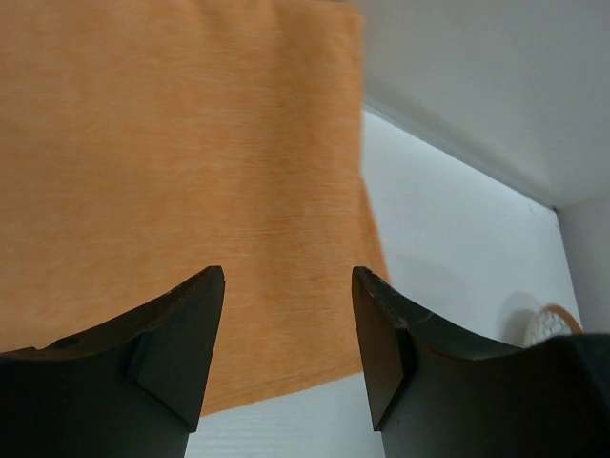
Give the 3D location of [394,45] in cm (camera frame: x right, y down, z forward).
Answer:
(9.3, -20.4, 39.9)

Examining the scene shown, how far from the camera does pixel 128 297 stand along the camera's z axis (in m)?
0.240

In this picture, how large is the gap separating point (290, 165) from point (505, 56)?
27.0 cm

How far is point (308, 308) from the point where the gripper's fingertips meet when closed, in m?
0.180

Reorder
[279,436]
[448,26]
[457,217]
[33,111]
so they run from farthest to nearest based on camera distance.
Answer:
[457,217] → [448,26] → [279,436] → [33,111]

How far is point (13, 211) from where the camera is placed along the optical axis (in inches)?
8.78

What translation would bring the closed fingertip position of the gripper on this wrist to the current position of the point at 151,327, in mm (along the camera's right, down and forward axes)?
(-30, 5, -65)

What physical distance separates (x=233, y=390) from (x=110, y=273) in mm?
116

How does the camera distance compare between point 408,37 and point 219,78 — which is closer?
point 219,78

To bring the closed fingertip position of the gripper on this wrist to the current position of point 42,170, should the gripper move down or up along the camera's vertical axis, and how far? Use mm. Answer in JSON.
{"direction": "up", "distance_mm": 58}

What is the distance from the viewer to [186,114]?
0.315 meters

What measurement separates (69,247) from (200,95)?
0.557 ft

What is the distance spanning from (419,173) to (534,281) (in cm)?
29.0

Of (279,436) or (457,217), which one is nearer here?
(279,436)

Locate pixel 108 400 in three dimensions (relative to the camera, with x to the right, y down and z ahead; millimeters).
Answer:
(-33, 28, 62)

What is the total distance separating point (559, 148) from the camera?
546mm

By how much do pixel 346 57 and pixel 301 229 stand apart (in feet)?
0.638

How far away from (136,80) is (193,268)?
0.162 metres

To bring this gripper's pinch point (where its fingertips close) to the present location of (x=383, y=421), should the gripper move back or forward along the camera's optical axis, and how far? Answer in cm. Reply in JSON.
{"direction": "back", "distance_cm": 5.1}

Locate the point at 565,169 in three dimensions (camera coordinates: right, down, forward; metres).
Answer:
(0.417, -0.105, 0.596)

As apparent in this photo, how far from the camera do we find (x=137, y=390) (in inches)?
2.85

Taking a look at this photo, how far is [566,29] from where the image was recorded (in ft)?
1.201

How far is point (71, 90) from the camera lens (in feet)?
0.881

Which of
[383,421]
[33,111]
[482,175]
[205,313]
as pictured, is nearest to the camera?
[383,421]

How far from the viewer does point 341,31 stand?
0.383 meters

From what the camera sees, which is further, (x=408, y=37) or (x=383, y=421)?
(x=408, y=37)

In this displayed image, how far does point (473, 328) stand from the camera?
1.531 feet
